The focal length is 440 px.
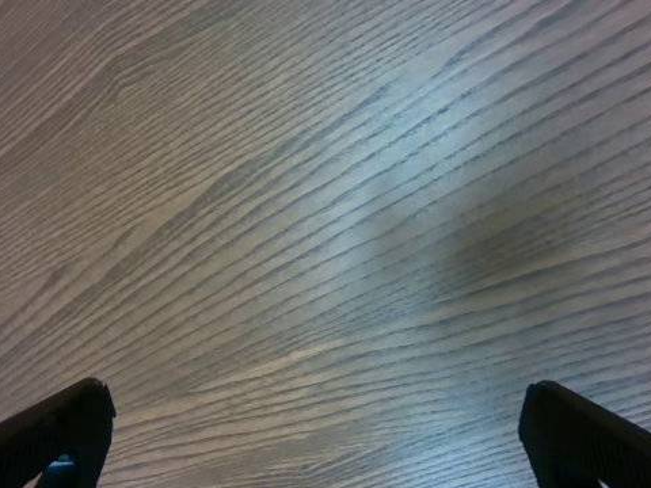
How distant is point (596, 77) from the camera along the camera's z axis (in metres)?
0.211

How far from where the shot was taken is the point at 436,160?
0.237m

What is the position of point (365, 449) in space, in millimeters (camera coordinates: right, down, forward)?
(25, 129, 276)

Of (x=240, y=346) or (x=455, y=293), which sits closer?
(x=455, y=293)

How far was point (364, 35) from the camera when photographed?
0.779 ft

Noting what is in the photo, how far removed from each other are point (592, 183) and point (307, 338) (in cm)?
17.8

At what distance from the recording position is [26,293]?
0.337 meters

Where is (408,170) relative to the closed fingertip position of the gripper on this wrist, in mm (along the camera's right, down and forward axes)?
(48, -75, 147)

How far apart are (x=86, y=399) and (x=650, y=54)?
0.258m

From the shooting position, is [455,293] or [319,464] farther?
[319,464]

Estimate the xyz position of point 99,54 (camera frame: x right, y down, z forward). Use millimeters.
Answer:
(-149, -125, 285)

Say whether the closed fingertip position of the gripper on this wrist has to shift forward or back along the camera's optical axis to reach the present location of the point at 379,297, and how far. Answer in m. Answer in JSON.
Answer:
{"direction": "forward", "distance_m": 0.164}

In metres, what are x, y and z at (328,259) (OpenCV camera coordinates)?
(0.002, 0.009, 0.263)

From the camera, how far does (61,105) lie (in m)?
0.299

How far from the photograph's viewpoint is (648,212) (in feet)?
0.701

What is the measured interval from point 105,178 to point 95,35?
93 mm

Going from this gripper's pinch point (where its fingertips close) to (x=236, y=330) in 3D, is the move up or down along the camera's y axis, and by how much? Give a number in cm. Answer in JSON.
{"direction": "down", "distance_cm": 2.2}

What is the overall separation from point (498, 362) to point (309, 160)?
15.6 centimetres

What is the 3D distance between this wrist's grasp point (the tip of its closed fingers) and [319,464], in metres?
0.221

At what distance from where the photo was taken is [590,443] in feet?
0.241

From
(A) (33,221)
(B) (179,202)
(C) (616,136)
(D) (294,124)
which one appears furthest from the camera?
(A) (33,221)

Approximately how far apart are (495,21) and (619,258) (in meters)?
0.133

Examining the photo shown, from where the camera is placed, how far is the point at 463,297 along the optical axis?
0.245 m

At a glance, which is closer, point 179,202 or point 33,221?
point 179,202

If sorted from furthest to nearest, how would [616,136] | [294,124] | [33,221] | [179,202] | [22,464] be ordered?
[33,221]
[179,202]
[294,124]
[616,136]
[22,464]

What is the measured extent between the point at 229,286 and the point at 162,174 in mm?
86

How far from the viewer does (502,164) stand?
229 millimetres
